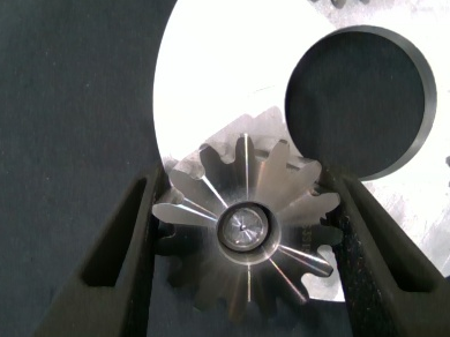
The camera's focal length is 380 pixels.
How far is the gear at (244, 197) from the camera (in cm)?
10.0
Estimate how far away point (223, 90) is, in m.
0.120
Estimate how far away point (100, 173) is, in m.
0.134
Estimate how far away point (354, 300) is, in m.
0.091
